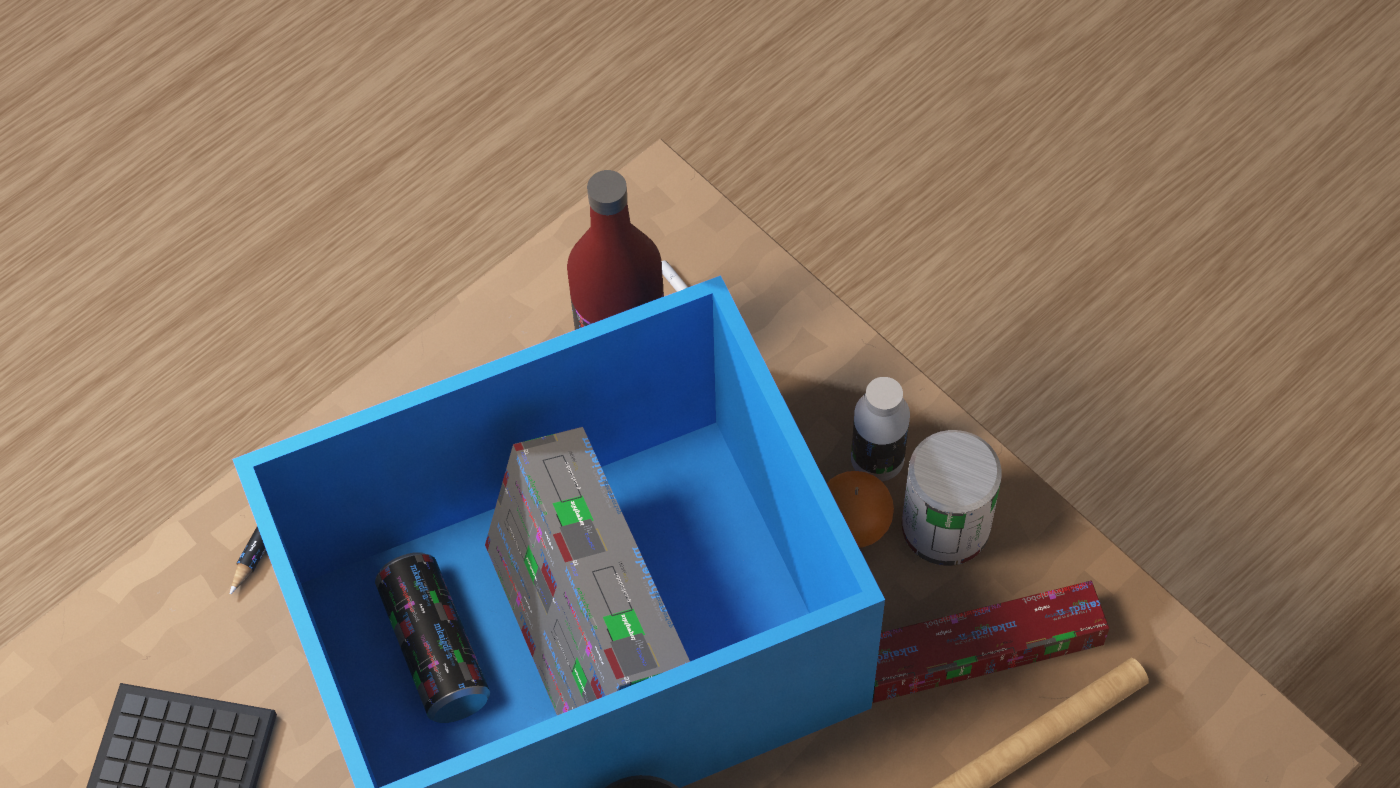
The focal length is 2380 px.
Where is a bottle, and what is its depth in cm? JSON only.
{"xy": [880, 429], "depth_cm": 193.9}
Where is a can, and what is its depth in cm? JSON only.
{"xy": [950, 497], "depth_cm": 188.5}
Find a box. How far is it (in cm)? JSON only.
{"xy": [576, 574], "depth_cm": 179.6}
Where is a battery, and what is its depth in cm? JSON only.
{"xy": [672, 277], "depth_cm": 210.3}
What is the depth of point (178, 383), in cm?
313.8
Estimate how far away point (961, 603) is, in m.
1.961
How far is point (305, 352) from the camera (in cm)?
315.7
